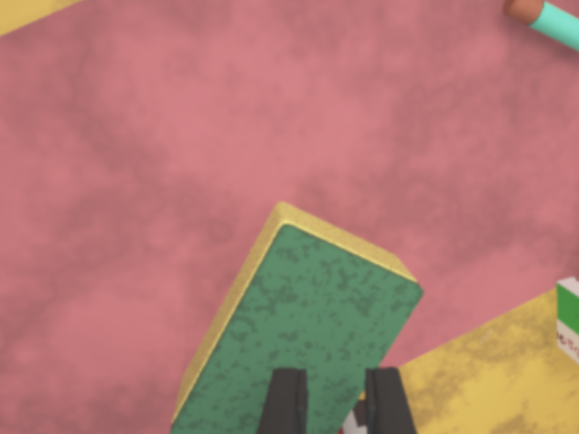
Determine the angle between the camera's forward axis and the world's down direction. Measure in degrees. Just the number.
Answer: 19
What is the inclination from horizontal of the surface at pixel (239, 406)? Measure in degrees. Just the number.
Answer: 0
